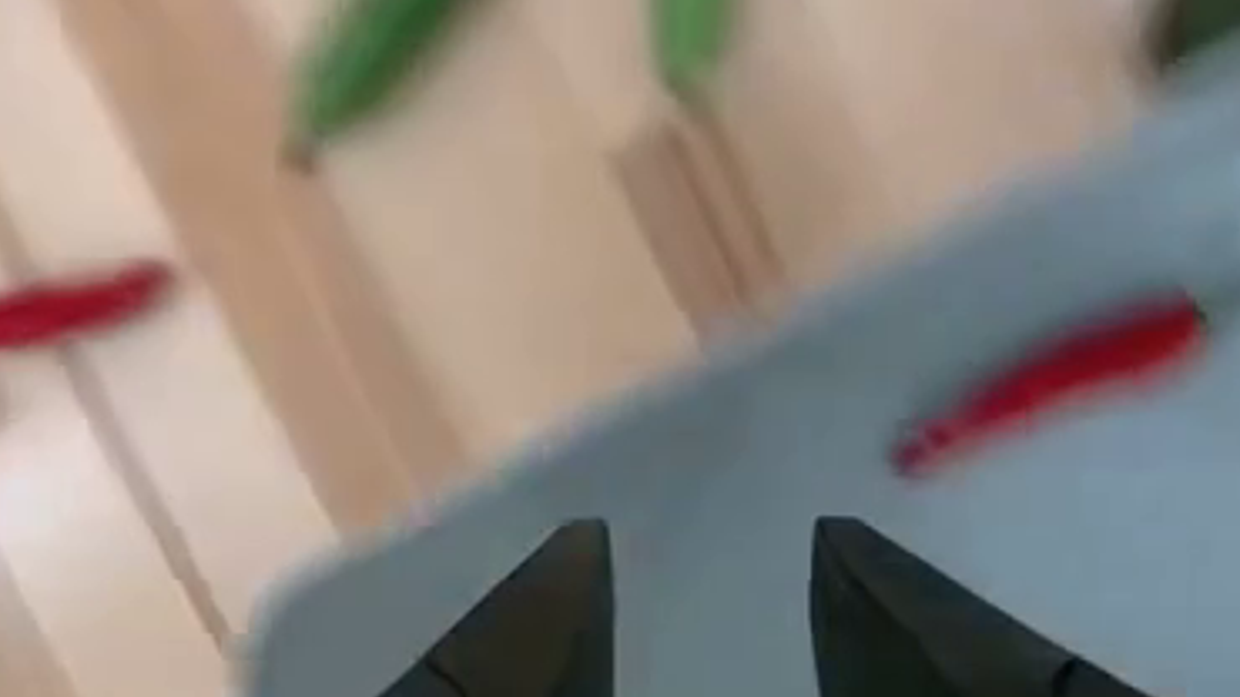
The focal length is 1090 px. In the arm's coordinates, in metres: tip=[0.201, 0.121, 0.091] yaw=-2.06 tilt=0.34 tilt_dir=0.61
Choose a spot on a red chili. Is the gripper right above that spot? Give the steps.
Red chili: at (41, 313)
Going straight down, the gripper lands at: (823, 389)
Gap right in the image ~ -0.161 m
Gap up in the image ~ 0.007 m
Image right, in the arm's axes = (cos(yaw), sin(yaw)) = (cos(-2.06), sin(-2.06)) = (-0.470, -0.883)
Image up, in the arm's axes = (-sin(yaw), cos(yaw)) = (0.883, -0.470)
Move = gap right * image right + gap up * image up = -0.161 * (-0.470, -0.883) + 0.007 * (0.883, -0.470) = (0.082, 0.139) m
New position = tip + move = (0.201, 0.121) + (0.082, 0.139) = (0.283, 0.260) m
Distance to move = sqrt(0.082**2 + 0.139**2) = 0.161 m
Lined up (within 0.02 m)? 0.161 >= 0.02, so no
